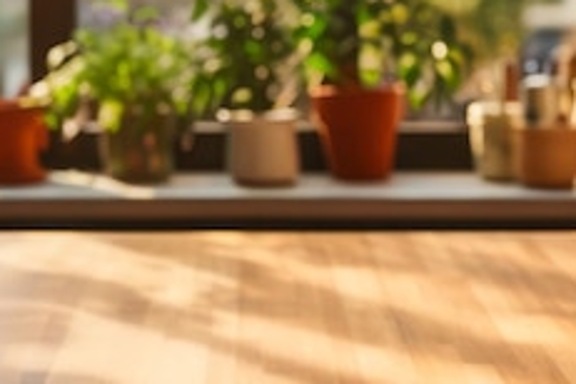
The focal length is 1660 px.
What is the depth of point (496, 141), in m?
3.441
